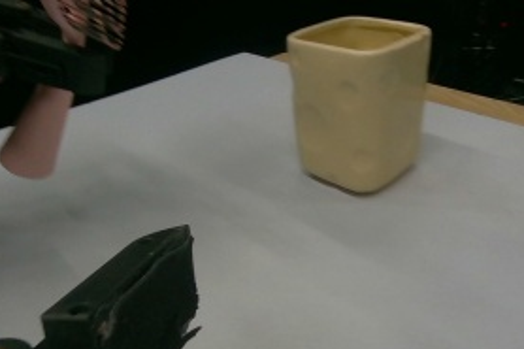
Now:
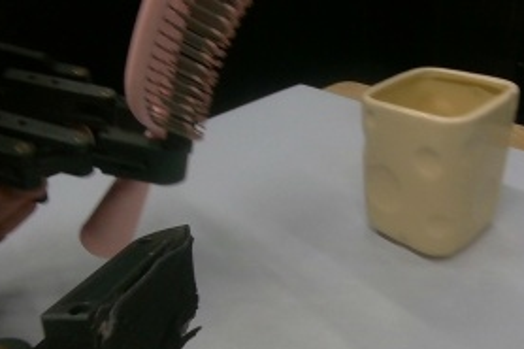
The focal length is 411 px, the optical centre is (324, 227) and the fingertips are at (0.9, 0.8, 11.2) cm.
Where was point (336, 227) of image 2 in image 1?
[270, 171]
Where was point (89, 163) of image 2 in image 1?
[1, 60]
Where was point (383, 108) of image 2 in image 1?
[306, 46]
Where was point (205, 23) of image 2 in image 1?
out of view
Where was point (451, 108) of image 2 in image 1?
[368, 46]
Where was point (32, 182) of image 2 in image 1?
out of view
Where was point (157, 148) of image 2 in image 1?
[74, 52]
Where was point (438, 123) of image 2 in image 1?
[353, 55]
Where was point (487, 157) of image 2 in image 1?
[403, 94]
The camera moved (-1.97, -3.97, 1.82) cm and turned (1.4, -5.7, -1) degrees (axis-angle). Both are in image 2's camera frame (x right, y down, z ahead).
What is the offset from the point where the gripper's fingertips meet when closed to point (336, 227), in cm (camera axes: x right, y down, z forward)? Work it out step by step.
Match in image 1: (270, 171)
Lens distortion: small
With the camera's turn undone = (270, 171) rotated by (-1.4, 5.7, 1) degrees = (312, 181)
Shift in y = 181 − 227 = -46 px
Pixels from centre = 181 − 227 = -46 px
Depth = (focal length × move down − pixels from centre × move ahead) ÷ shift = (411 × (-3.97) − (-46) × 1.82) ÷ (-46) = (-1631.67 − (-83.72)) ÷ (-46) = -1547.95 ÷ (-46) = 33.7 cm
Right of the camera = (x − centre x) × depth ÷ focal length = (336 − 324) × 33.7 ÷ 411 = 1.0 cm
Down from the camera = (y − centre y) × depth ÷ focal length = (227 − 227) × 33.7 ÷ 411 = 0.0 cm
From the fingertips = (right, down, depth) − fingertips = (1.0, 0.0, 33.7) − (0.9, 0.8, 11.2) = (0.1, -0.8, 22.5) cm
Would closing now pinch that exact spot? no
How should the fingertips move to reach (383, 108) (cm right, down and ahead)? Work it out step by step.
Match in image 1: (306, 46)
Lens distortion: small
With the camera's turn undone = (306, 46) rotated by (-1.4, 5.7, 1) degrees = (350, 58)
Shift in y = 58 − 108 = -50 px
Pixels from centre = 58 − 227 = -169 px
Depth = (focal length × move down − pixels from centre × move ahead) ÷ shift = (411 × (-3.97) − (-169) × 1.82) ÷ (-50) = (-1631.67 − (-307.58)) ÷ (-50) = -1324.09 ÷ (-50) = 26.5 cm
Right of the camera = (x − centre x) × depth ÷ focal length = (383 − 324) × 26.5 ÷ 411 = 3.8 cm
Down from the camera = (y − centre y) × depth ÷ focal length = (108 − 227) × 26.5 ÷ 411 = -7.7 cm
From the fingertips = (right, down, depth) − fingertips = (3.8, -7.7, 26.5) − (0.9, 0.8, 11.2) = (2.9, -8.5, 15.3) cm
Would closing now pinch that exact spot? no
